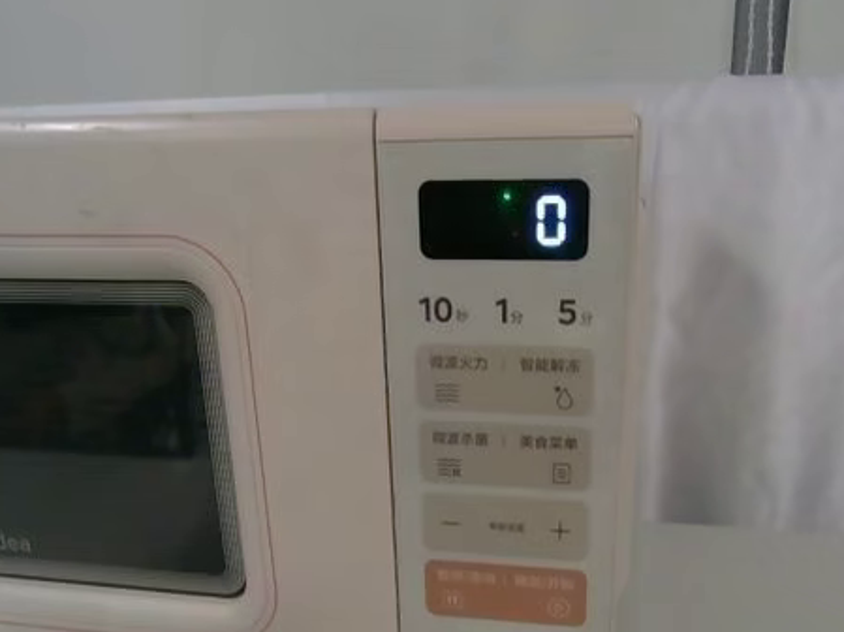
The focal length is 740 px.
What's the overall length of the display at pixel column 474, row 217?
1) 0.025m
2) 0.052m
2
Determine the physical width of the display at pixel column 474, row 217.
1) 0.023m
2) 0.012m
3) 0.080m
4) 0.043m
1
